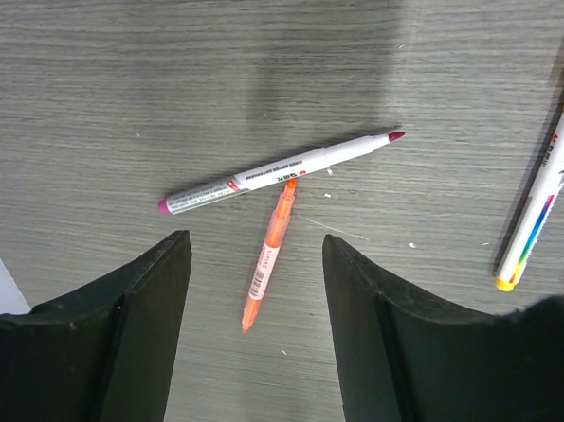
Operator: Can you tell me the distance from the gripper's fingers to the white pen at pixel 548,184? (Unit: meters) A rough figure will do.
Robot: Looks like 0.13 meters.
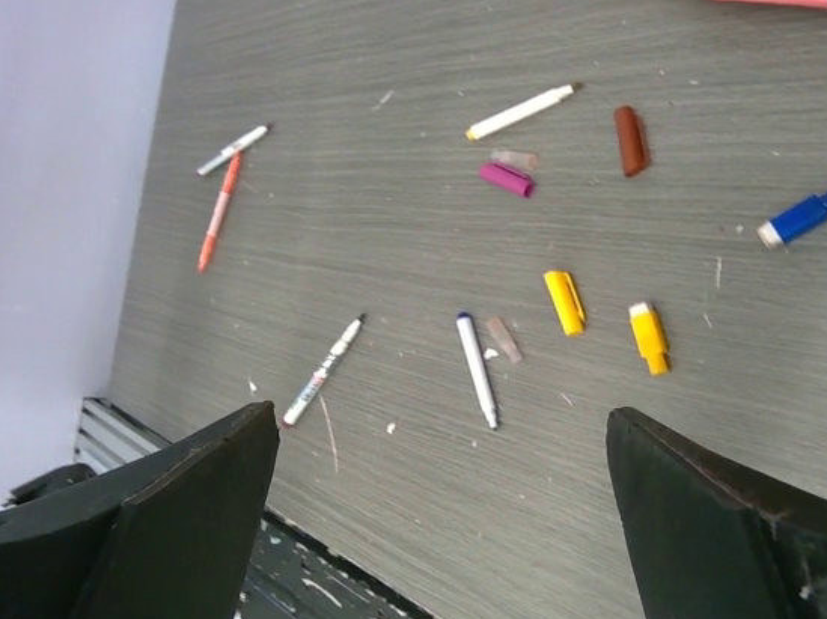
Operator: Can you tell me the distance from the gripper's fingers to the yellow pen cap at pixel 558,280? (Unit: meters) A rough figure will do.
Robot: Looks like 0.24 meters.
